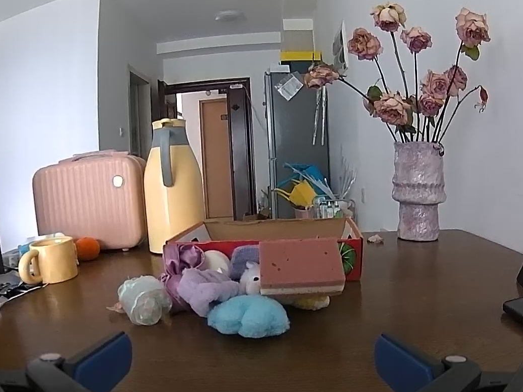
(1) Need the blue plush at (252, 315)'s length. Answer in cm. Round it.
Solution: around 9 cm
(2) distance from the blue plush at (252, 315) to the red cardboard box at (199, 232)? Answer in cm. Round it.
Solution: around 42 cm
(3) Of the red cardboard box at (199, 232) and the blue plush at (252, 315), which one is farther from the camera?
Solution: the red cardboard box
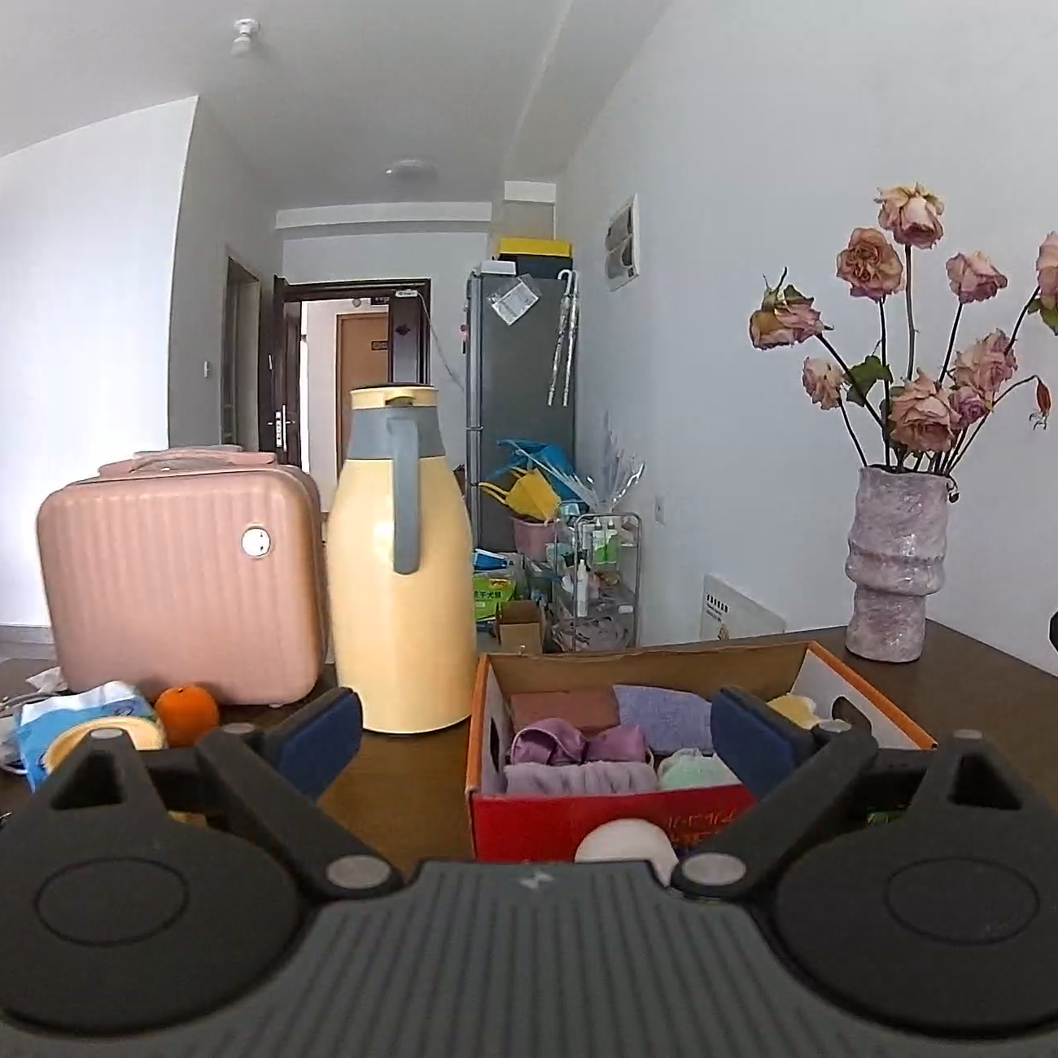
(4) distance from the yellow thermos jug at (400, 589) to the purple towel at (604, 776)? Answer in cm. Round it.
Solution: around 24 cm
(5) Of the pink case at (183, 563) and the purple towel at (604, 776), which one is farther from the camera?
Solution: the pink case
